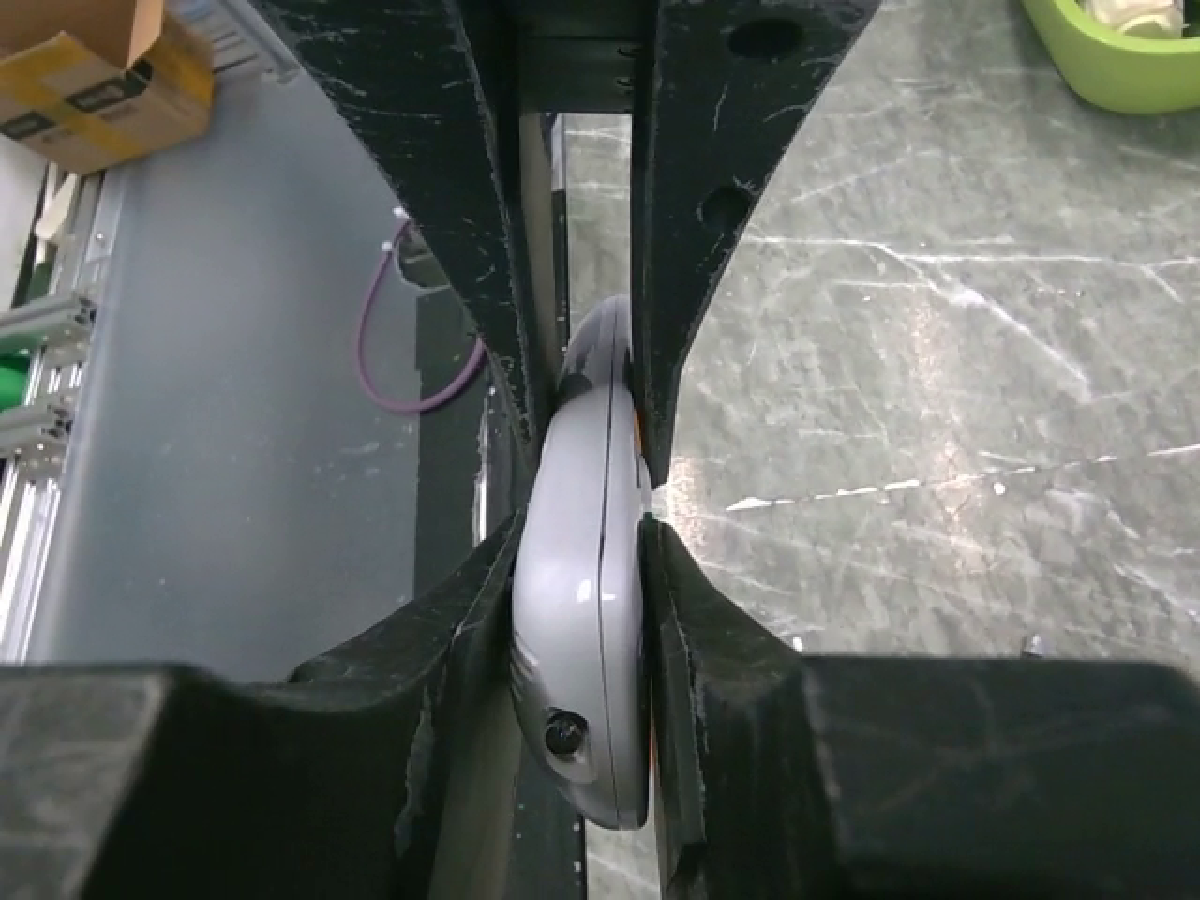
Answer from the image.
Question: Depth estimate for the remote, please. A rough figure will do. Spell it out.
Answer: Nine centimetres

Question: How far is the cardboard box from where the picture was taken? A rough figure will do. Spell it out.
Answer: Sixty-seven centimetres

